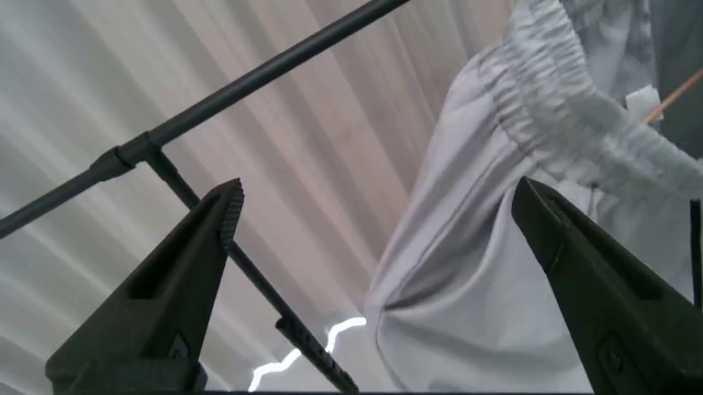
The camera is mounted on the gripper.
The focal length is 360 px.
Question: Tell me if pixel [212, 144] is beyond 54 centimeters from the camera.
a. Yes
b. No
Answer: a

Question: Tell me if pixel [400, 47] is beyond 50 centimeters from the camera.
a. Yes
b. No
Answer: a

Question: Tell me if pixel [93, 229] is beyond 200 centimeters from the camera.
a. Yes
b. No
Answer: b

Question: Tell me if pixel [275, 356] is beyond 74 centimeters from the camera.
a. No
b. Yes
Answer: b

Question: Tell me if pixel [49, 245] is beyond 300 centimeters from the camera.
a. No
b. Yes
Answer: a

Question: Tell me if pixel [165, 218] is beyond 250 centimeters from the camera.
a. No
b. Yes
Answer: a

